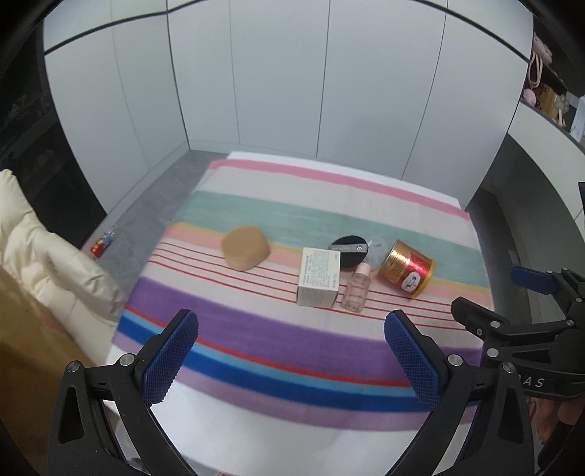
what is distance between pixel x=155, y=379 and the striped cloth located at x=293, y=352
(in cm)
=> 19.1 cm
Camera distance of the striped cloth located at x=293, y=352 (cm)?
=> 23.2 cm
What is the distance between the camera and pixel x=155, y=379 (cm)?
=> 6.1 cm
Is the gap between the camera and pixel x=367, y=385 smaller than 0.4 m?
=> Yep
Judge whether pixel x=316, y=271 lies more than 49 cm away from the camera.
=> Nope
